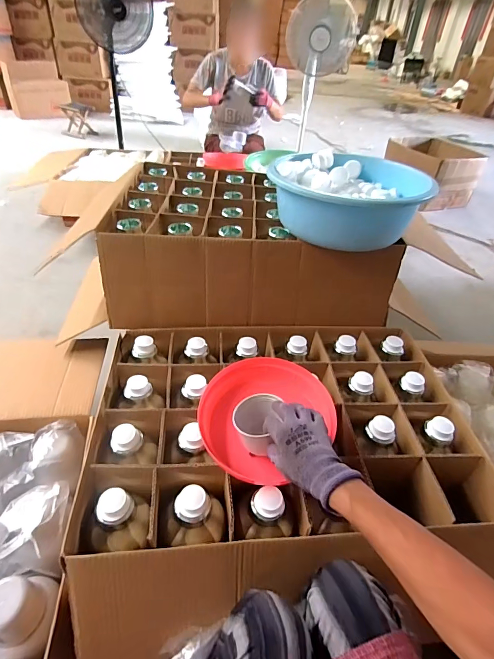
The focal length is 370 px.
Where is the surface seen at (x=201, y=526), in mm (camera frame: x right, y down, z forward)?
(-70, 305, 568)

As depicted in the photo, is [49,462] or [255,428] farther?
[49,462]

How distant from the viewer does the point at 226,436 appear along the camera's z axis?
0.638 meters

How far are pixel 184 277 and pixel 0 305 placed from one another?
1148 millimetres

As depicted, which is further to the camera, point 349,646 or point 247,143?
point 247,143

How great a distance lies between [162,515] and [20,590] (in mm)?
261

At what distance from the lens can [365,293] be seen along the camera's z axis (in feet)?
2.892

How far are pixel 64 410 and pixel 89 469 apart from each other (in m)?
0.312

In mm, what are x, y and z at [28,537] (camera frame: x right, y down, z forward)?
(-383, 363, 642)

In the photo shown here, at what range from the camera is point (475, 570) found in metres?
0.330

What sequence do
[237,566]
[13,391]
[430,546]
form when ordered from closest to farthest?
[430,546] → [237,566] → [13,391]

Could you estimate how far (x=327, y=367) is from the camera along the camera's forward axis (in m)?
0.809

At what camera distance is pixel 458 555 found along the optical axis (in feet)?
1.126

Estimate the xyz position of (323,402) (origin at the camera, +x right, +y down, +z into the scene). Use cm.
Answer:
(13.3, 12.7, 63.8)

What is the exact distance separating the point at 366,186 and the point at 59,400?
88.3 cm

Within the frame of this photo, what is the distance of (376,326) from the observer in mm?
924

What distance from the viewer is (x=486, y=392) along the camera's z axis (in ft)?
3.318

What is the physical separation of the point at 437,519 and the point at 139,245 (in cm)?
75.3

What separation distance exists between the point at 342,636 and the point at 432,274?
6.691 feet

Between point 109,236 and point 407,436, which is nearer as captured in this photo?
point 407,436

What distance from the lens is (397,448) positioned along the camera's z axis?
716 mm

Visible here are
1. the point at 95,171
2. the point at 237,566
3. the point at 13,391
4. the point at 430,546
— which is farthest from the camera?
the point at 95,171

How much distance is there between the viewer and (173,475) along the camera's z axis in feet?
1.966
